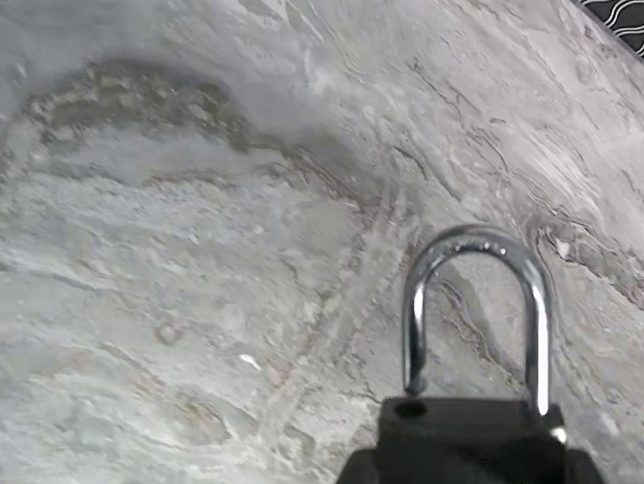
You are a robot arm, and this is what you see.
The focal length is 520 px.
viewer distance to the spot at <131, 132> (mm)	355
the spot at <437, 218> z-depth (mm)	443
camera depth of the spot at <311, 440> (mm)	375
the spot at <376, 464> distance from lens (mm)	90
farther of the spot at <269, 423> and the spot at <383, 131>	spot at <383, 131>
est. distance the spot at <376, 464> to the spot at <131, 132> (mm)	306
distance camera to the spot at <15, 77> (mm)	336
